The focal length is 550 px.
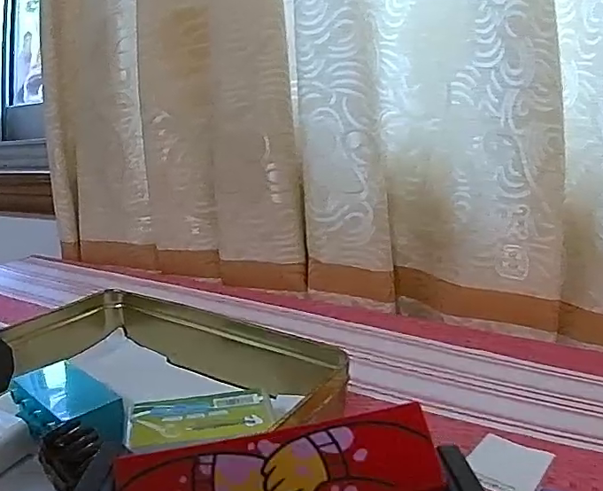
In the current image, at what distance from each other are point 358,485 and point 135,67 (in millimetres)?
538

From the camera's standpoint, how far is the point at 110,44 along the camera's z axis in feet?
1.757

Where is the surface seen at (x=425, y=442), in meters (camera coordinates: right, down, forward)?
(0.024, 0.037, 0.098)

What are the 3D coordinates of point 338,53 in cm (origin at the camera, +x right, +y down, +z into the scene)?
(3.3, -16.6, 44.9)

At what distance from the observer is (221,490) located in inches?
3.63

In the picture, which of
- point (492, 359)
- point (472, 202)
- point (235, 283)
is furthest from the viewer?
point (235, 283)

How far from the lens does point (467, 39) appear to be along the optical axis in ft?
1.392

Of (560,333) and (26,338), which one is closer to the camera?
(26,338)

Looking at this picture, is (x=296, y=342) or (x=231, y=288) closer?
(x=296, y=342)

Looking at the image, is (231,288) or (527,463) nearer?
(527,463)

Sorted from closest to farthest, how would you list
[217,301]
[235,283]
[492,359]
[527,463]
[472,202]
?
[527,463] < [492,359] < [472,202] < [217,301] < [235,283]

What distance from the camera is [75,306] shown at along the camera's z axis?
1.153 feet

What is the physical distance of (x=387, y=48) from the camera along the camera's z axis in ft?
1.643

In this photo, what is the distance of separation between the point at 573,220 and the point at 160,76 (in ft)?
1.379

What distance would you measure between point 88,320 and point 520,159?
1.178 feet

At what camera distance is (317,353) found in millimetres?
302

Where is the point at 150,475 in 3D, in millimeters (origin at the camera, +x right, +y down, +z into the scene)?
(-29, 44, 95)

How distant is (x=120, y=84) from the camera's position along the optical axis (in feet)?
1.791

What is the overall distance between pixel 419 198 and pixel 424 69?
12.1cm

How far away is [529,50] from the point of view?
393 mm

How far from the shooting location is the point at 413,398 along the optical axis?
0.356 m

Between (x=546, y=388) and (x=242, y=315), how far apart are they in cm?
27.3

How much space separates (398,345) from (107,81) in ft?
1.335
